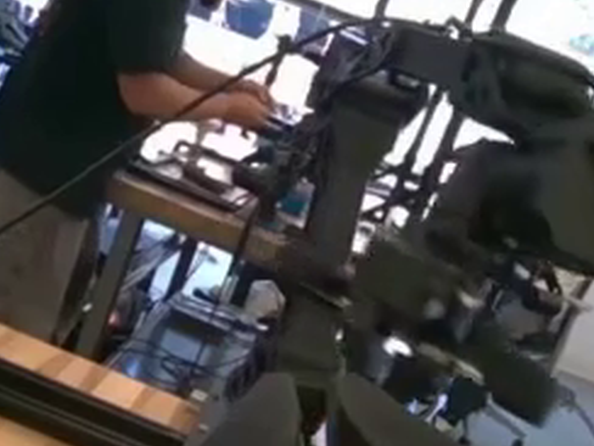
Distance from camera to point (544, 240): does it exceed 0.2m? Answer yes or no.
yes
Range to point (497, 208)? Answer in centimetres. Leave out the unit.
45.8
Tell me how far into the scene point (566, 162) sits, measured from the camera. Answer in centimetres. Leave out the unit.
42.5
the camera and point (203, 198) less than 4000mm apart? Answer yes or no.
yes
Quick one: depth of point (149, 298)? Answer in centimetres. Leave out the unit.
294.9
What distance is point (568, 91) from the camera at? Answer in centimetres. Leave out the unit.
49.1
